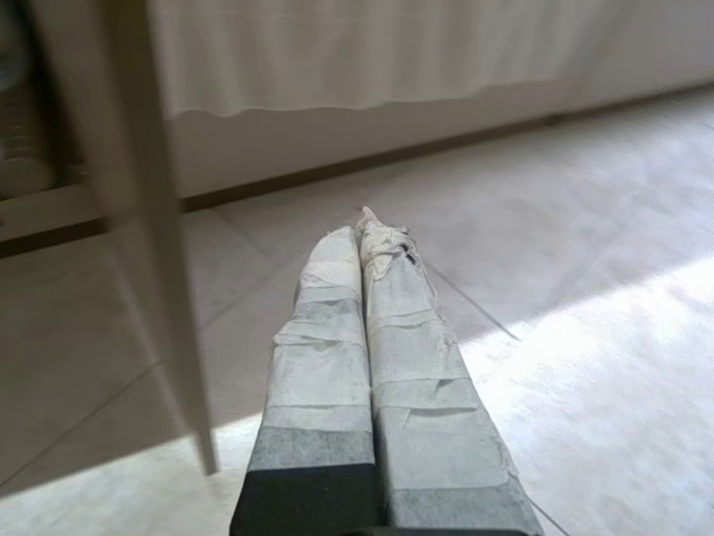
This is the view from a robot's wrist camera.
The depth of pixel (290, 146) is 0.890m.
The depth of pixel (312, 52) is 0.734m.
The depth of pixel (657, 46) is 1.078m.
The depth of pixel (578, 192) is 1.110m.
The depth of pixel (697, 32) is 1.091m.
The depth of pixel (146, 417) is 0.746m.
